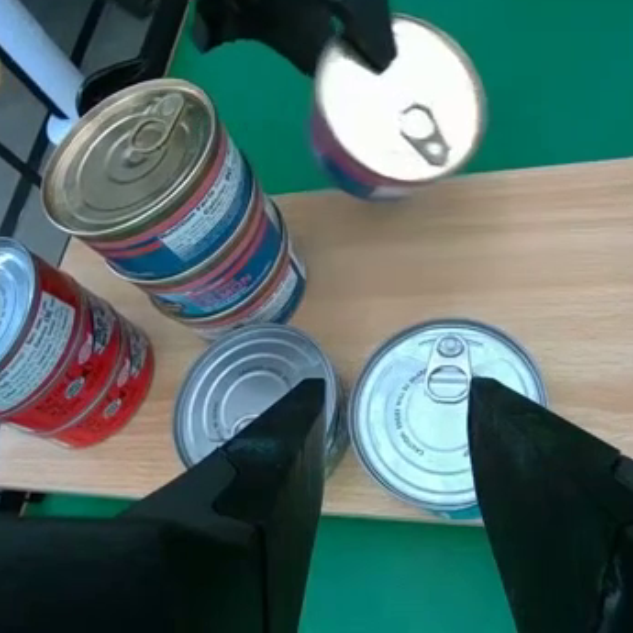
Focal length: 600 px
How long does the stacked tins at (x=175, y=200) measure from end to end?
Somewhere around 5 in.

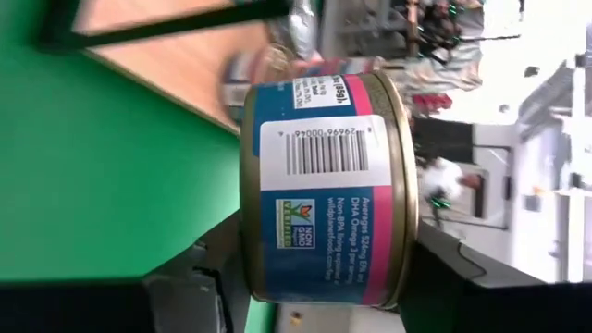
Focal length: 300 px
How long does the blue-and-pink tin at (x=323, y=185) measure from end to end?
Somewhere around 3 in.

